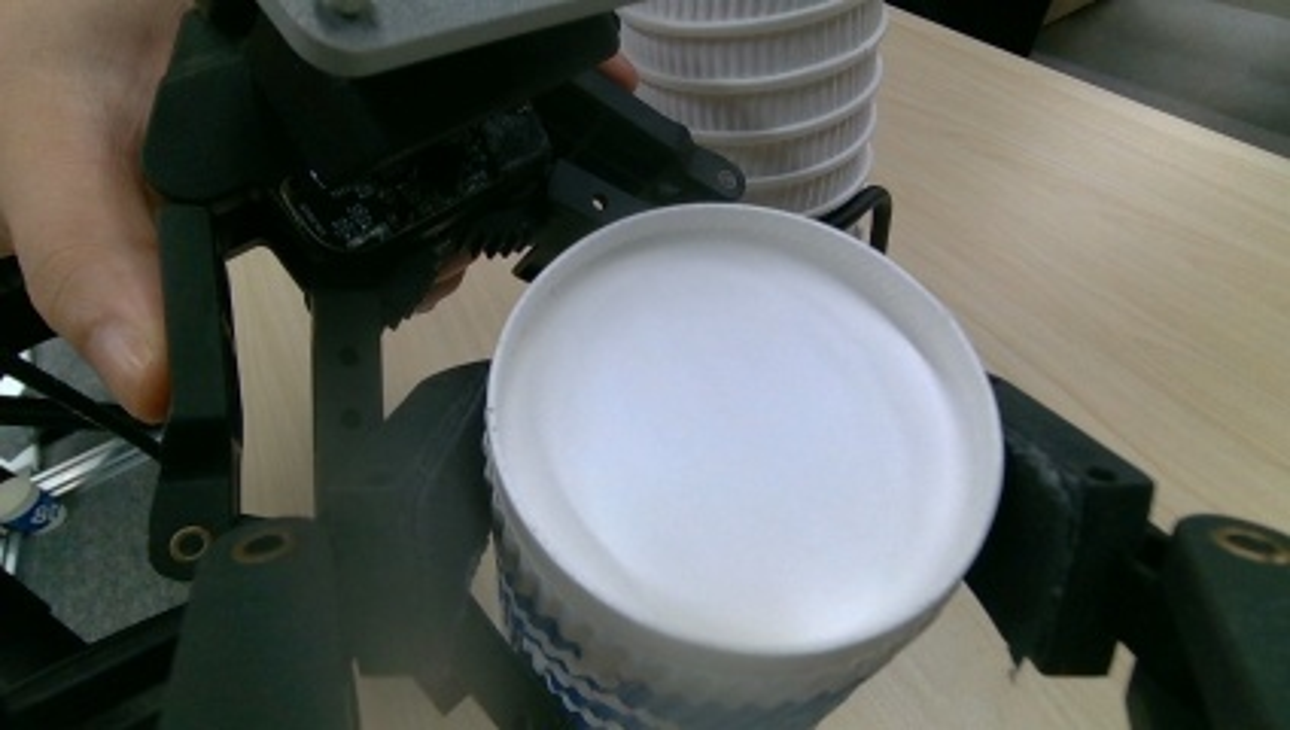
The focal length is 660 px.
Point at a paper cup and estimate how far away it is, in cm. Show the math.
Location: (652, 545)
Edge pixels: (491, 466), (999, 466)
Apparent size = 999 - 491 = 508 px
Physical size: about 5.5 cm
Distance = focal length * physical size / apparent size = 660 * 5.5 / 508 = 7.1 cm
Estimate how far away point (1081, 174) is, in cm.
39.6
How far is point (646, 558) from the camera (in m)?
0.066
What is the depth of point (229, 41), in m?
0.104
